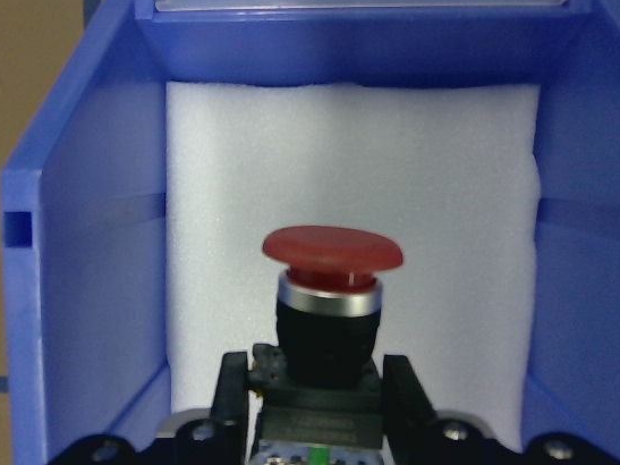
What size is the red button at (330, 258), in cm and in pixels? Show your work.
Real span: about 4.0 cm
Edge pixels: (263, 251), (399, 266)
Span in the image = sqrt((399 - 263)^2 + (266 - 251)^2) = 137 px
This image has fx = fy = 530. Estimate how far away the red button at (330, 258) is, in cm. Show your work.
Depth = focal length * real span / span in the image = 530 * 4.0 / 137 = 15.5 cm
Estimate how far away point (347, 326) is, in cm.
14.3
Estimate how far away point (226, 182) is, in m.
0.26
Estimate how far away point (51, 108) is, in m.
0.17
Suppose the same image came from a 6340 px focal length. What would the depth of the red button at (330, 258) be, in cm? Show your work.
Depth = focal length * real span / span in the image = 6340 * 4.0 / 137 = 185.1 cm
